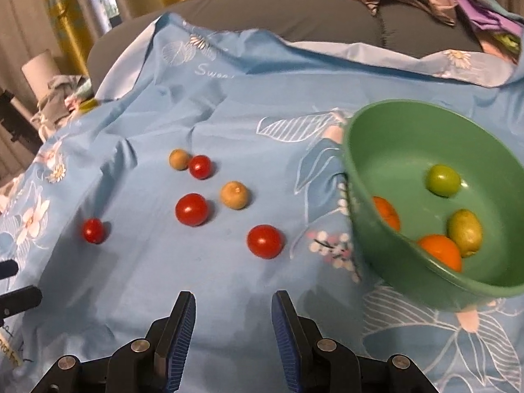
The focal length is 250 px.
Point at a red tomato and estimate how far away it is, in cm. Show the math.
Position in the image: (192, 209)
Opposite edges: (184, 195), (199, 225)
Apparent span = sqrt((199 - 184)**2 + (225 - 195)**2) = 34 px
Actual span ~ 3.1 cm
Depth = focal length * actual span / apparent span = 250 * 3.1 / 34 = 22.8 cm
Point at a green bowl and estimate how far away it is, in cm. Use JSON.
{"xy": [394, 140], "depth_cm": 21.4}
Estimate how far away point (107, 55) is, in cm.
50.5
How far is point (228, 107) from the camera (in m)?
0.365
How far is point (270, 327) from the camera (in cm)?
16.7
